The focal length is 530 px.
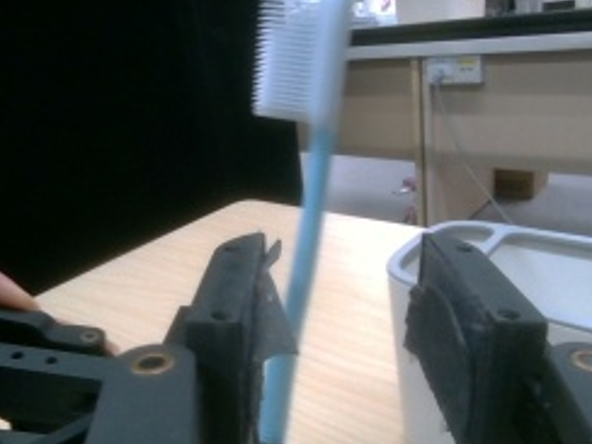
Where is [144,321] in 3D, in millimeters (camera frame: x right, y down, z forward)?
(-131, 86, 453)

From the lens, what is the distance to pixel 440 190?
173.6cm

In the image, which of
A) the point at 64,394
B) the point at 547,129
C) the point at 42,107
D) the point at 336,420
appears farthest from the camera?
the point at 547,129

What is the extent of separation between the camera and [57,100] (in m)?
1.26

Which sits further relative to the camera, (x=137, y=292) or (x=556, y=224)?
(x=556, y=224)

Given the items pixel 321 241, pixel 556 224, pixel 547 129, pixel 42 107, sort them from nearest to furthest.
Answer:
1. pixel 321 241
2. pixel 42 107
3. pixel 547 129
4. pixel 556 224

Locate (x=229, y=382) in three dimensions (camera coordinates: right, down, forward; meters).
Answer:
(-0.009, 0.022, 0.071)

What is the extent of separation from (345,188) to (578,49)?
133.9cm

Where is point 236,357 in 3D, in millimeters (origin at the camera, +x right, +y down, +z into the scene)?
(-8, 18, 71)

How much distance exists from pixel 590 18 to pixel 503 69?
535 millimetres

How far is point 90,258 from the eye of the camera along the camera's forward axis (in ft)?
4.56

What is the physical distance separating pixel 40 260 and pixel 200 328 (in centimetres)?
136.2

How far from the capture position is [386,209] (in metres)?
2.22

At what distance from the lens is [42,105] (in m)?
1.24

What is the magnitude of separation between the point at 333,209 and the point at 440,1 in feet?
3.27

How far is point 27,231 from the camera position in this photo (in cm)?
124.9

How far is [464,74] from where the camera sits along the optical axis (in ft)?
4.96

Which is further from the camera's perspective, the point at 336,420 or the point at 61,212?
the point at 61,212

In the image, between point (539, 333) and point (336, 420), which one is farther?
point (336, 420)

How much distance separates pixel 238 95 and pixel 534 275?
1.34 meters

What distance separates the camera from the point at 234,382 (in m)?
0.07

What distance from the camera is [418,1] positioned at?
1.59 m

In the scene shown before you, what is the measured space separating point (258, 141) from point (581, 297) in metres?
1.33
